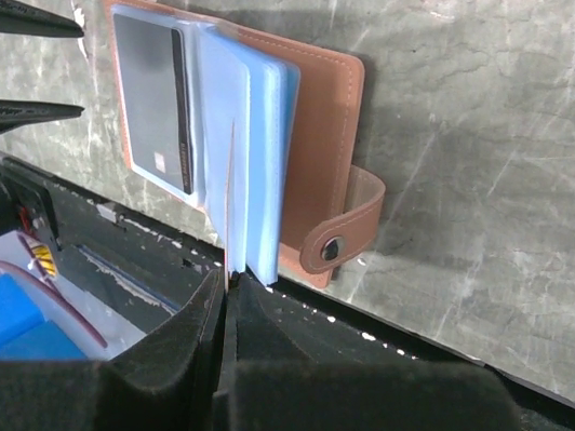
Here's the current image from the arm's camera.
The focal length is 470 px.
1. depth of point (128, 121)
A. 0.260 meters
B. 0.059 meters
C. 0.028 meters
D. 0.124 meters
A
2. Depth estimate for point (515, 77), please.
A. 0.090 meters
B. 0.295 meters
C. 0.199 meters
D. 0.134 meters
D
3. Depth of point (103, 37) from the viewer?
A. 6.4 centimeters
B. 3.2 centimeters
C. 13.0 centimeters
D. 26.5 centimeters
D
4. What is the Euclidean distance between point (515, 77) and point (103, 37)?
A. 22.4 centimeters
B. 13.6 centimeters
A
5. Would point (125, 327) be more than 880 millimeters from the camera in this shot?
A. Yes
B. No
B
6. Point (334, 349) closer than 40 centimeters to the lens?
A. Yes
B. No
A
